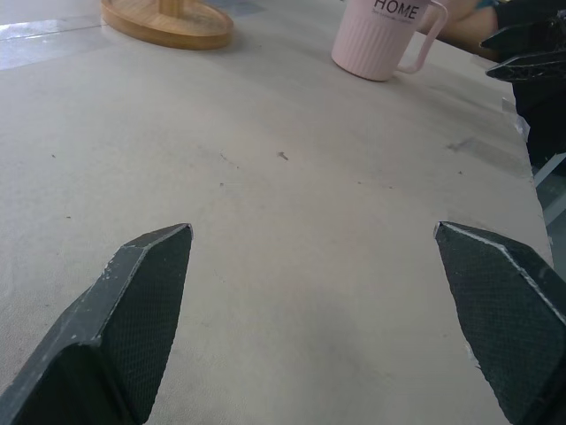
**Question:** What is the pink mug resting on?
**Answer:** The pale tabletop

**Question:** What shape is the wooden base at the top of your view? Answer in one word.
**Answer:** Round

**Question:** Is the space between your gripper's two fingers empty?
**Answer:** Yes, there is nothing held between the fingers.

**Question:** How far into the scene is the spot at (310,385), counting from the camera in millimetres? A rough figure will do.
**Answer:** Close to 126 mm.

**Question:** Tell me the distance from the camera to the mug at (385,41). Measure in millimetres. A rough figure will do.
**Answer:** The depth is 347 mm.

